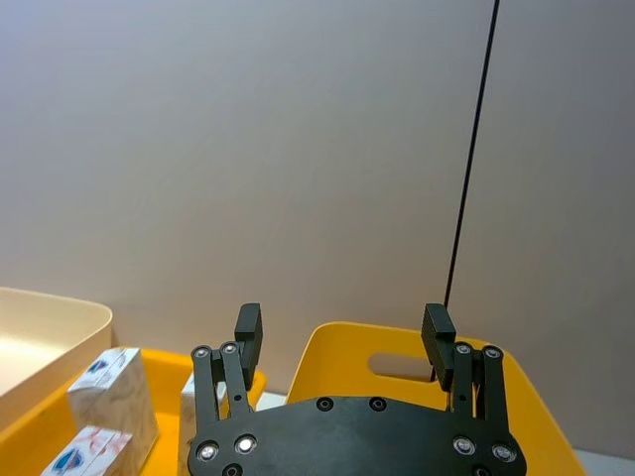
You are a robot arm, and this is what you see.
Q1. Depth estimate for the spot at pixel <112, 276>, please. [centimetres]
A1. The depth is 49.0 centimetres.

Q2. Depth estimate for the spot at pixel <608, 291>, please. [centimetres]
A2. The depth is 38.0 centimetres.

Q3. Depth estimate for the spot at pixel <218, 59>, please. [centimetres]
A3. The depth is 39.5 centimetres.

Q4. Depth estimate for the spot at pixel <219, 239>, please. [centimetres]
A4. The depth is 44.7 centimetres.

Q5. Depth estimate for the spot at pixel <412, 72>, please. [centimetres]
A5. The depth is 36.5 centimetres.

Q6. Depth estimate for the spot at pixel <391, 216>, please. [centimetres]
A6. The depth is 40.3 centimetres.

